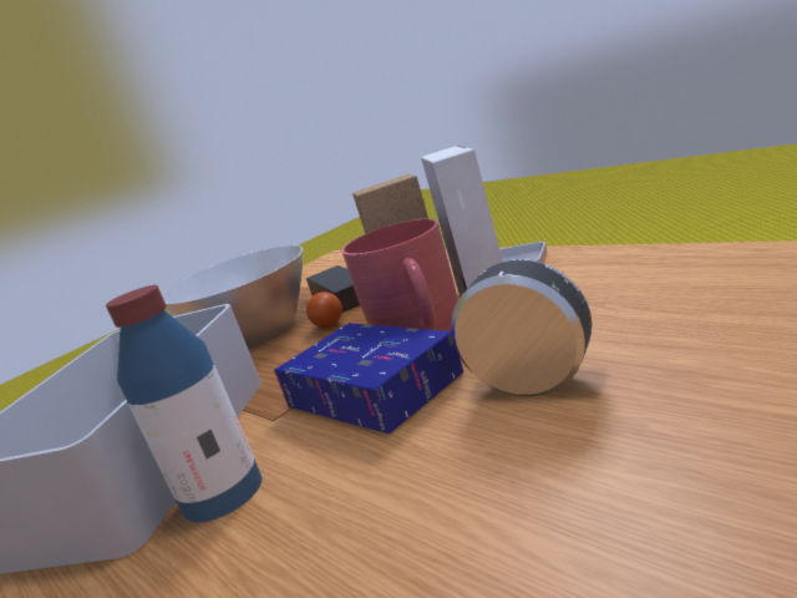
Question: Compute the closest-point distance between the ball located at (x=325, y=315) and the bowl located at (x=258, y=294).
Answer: ~0.9 inches.

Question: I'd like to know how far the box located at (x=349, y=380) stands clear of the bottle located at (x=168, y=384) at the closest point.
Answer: ~2.5 inches.

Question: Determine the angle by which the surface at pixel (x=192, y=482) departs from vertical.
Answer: ~0 deg.

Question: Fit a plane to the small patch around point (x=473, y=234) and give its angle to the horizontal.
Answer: ~90 deg.

